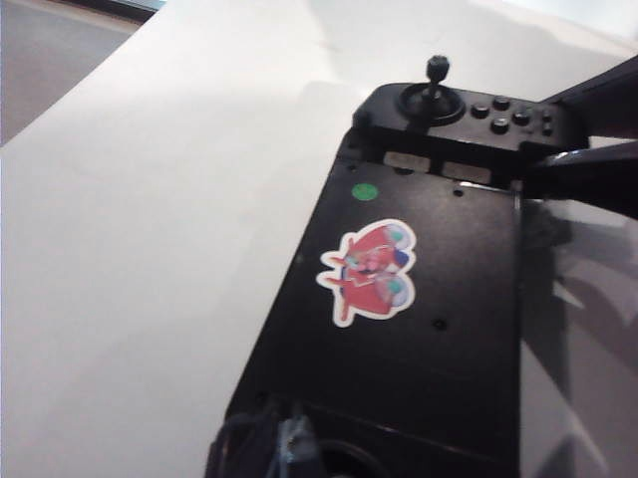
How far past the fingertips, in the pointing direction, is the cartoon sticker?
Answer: 6.6 cm
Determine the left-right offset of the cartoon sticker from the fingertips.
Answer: right by 2.3 cm
